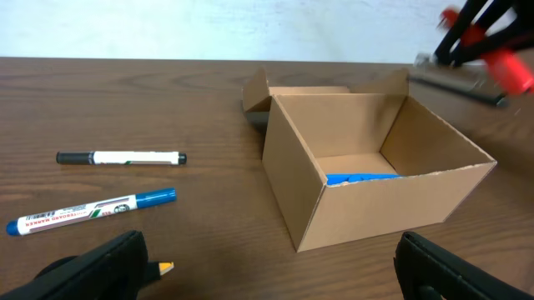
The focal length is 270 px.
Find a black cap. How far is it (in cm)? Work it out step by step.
Location: (75, 157)
Endpoints: (56, 157), (91, 157)
Span in pixels = 91 - 56 = 35 px
True span ≈ 3.7 cm
Distance from the camera = focal length * true span / span in pixels = 270 * 3.7 / 35 = 28.5 cm
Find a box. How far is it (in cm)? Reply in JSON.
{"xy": [345, 129], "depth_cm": 36.4}
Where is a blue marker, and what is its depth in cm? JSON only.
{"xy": [30, 224], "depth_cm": 23.5}
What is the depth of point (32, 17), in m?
0.462
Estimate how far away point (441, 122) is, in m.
0.313
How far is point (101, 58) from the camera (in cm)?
52.6
